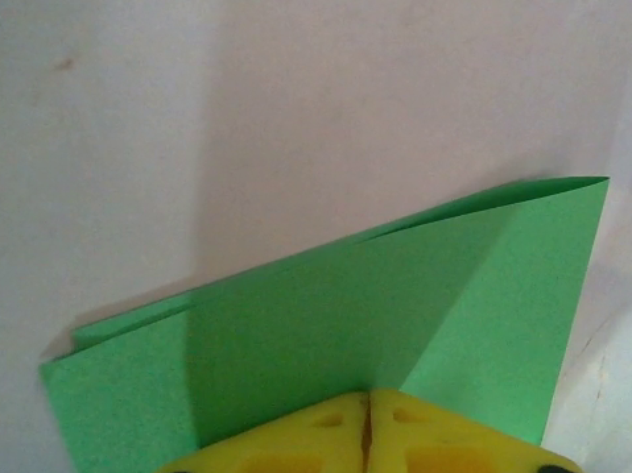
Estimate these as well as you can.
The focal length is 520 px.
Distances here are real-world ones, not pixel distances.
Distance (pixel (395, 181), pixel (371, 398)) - 36 mm
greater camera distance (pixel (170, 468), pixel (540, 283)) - pixel (540, 283)
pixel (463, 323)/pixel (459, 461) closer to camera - pixel (459, 461)
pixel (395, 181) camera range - 77 mm
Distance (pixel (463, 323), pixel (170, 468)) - 56 mm
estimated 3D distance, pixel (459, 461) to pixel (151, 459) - 41 mm
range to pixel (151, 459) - 69 mm
